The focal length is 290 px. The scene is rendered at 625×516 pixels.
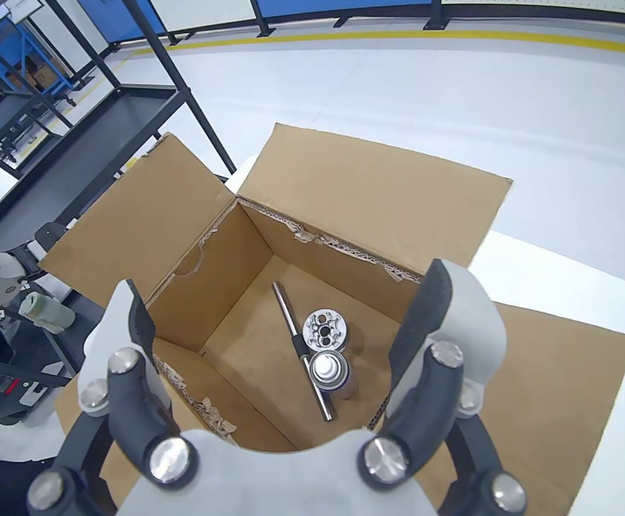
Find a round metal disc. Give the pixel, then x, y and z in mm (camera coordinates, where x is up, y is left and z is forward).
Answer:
[325, 329], at (-93, -14, 366)

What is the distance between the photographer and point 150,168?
13.62 inches

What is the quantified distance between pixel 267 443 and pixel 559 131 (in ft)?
5.35

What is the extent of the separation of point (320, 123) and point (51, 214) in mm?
1387

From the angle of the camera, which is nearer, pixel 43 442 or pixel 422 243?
pixel 422 243

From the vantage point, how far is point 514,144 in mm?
1262

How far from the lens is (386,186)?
12.58 inches

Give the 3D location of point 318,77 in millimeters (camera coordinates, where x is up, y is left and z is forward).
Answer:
(1166, -36, 1826)

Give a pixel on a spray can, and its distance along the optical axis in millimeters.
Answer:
(328, 368), 333 millimeters

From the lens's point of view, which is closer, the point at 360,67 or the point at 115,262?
the point at 115,262

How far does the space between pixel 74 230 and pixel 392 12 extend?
2417mm

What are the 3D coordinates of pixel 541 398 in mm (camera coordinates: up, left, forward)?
(-98, -159, 205)

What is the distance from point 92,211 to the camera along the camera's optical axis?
32.0cm

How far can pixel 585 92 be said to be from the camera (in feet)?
4.23

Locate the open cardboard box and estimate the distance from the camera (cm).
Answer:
(371, 187), 32.6 cm

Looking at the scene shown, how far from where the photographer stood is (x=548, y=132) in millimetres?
1245

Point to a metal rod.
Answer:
[301, 346]

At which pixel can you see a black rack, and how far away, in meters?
(114, 108), 0.709 meters

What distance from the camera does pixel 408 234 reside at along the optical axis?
0.30 m

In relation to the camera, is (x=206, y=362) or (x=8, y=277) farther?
(x=206, y=362)

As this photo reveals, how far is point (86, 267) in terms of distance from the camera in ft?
1.06

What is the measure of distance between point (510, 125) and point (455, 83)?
0.40 m
